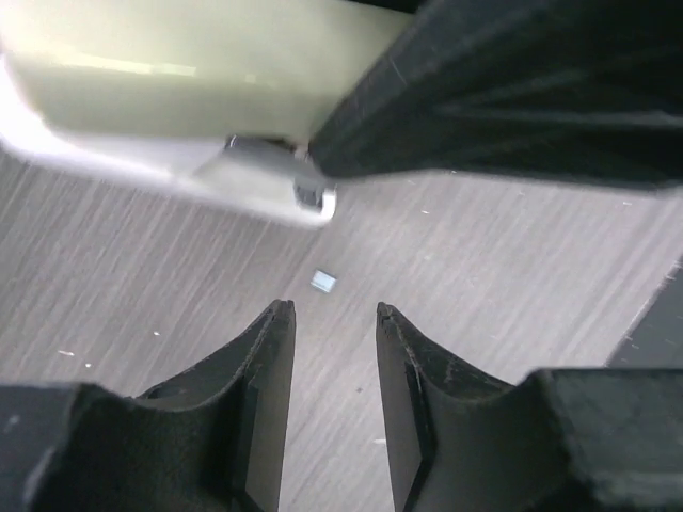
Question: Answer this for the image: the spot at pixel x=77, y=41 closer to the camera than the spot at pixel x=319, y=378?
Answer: yes

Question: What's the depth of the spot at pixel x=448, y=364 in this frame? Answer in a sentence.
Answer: From where the picture was taken, the spot at pixel x=448, y=364 is about 8.8 cm away.

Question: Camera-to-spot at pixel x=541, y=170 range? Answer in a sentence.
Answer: The spot at pixel x=541, y=170 has a depth from the camera of 9.0 cm.

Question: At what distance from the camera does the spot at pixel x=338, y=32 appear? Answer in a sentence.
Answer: The camera is separated from the spot at pixel x=338, y=32 by 8.8 cm.

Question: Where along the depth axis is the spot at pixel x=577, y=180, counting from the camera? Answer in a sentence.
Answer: Along the camera's viewing axis, the spot at pixel x=577, y=180 is 8.8 cm out.

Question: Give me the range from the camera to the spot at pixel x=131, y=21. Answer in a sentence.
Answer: In camera coordinates, the spot at pixel x=131, y=21 has a depth of 7.7 cm.

